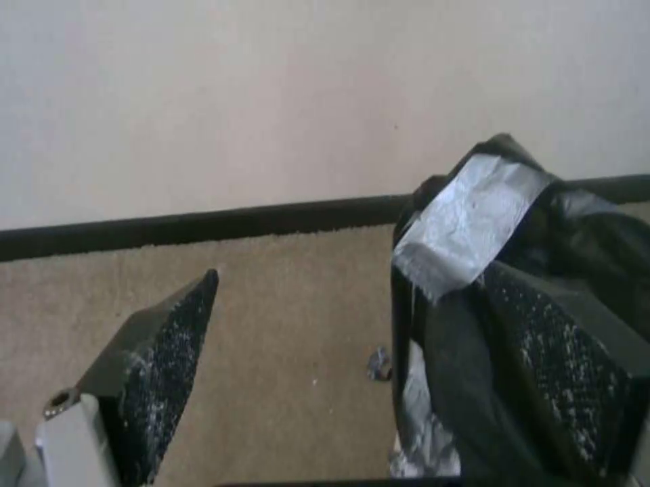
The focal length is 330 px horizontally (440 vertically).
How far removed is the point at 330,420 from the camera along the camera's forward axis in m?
0.477

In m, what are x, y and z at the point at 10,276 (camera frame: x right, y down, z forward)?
(-0.572, 0.040, 0.587)

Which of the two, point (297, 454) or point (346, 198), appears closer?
point (297, 454)

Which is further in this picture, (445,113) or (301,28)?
(445,113)

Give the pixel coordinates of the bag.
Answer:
[474,216]

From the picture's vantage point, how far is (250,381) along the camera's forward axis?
500 mm

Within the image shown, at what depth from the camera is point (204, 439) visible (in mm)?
459

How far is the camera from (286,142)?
1.715 feet

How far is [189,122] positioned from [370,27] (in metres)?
0.274

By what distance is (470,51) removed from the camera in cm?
46.5

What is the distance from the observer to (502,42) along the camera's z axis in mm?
462

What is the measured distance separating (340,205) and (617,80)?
478mm

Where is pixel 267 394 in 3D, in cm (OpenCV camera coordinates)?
(-8.7, 16.5, 49.0)

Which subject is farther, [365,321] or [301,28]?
[365,321]

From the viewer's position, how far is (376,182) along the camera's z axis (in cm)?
60.7

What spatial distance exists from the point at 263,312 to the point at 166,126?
10.28 inches

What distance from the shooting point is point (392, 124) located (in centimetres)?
52.8

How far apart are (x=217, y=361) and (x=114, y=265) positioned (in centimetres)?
26.3
